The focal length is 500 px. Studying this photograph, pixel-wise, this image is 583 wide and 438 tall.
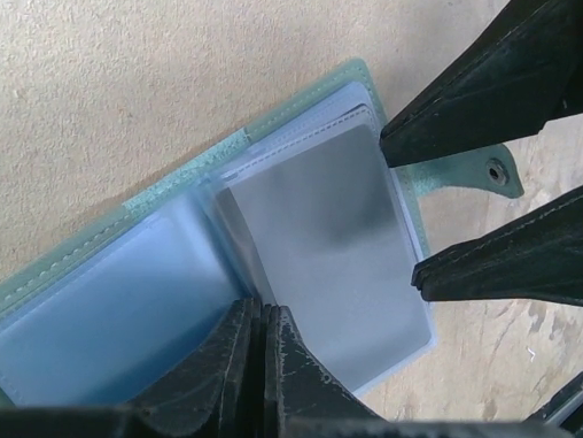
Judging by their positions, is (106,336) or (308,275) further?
(308,275)

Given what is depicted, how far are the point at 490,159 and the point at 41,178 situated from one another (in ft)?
0.448

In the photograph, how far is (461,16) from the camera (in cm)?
22.1

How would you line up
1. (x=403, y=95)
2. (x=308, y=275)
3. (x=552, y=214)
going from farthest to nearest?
(x=403, y=95) > (x=308, y=275) > (x=552, y=214)

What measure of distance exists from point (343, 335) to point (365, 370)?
1.9 cm

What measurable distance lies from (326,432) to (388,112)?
0.175 m

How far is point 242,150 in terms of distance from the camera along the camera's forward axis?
0.150 m

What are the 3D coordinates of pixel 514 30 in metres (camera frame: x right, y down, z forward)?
(0.059, -0.050, 0.132)

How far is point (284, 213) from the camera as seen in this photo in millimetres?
150

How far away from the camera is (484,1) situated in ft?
0.761

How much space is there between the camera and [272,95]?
0.160 m

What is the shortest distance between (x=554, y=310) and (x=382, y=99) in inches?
7.74

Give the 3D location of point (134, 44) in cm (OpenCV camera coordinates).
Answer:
(-4.1, -4.6, 13.1)

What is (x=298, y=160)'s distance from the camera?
0.497 ft

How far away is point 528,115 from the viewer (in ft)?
0.507

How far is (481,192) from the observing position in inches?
9.43

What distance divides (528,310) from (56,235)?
25.5 cm

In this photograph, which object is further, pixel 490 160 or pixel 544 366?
pixel 544 366

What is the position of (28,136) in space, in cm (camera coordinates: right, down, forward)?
(-6.2, -2.0, 11.6)

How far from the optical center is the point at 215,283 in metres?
0.143

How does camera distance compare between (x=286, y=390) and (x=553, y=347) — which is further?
(x=553, y=347)

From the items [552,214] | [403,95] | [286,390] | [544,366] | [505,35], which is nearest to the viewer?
[286,390]

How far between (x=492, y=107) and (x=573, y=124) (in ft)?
0.617
